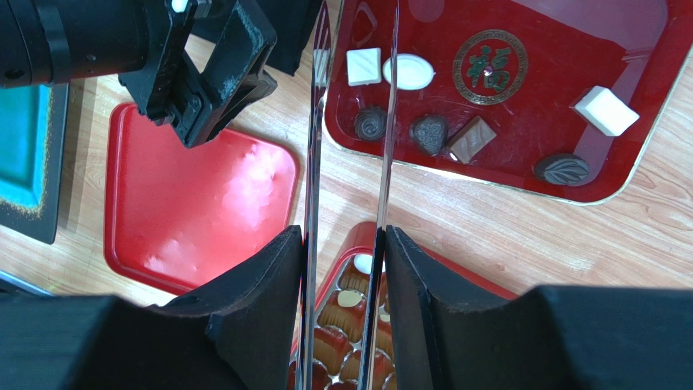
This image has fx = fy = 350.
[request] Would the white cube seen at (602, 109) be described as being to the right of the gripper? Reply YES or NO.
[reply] YES.
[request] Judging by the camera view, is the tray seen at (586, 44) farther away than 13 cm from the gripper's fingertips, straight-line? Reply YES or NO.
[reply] YES.
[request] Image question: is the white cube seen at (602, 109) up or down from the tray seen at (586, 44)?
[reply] Down.
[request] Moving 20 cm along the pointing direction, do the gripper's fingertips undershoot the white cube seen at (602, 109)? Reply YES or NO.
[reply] NO.
